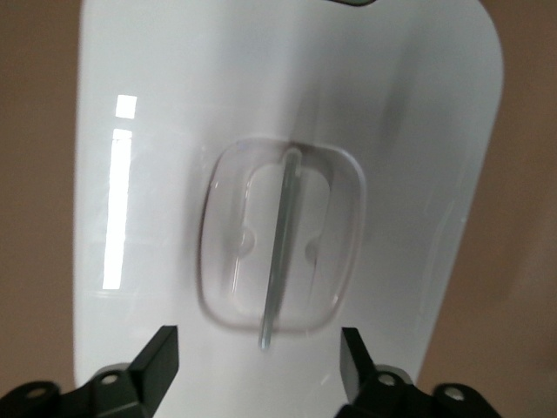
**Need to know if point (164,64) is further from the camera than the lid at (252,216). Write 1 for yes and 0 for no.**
0

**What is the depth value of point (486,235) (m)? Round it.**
~0.38 m

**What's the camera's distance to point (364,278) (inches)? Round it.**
~10 in

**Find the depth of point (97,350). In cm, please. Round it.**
~23 cm

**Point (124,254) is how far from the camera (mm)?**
~218 mm

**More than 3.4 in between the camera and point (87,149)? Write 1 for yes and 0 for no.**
1

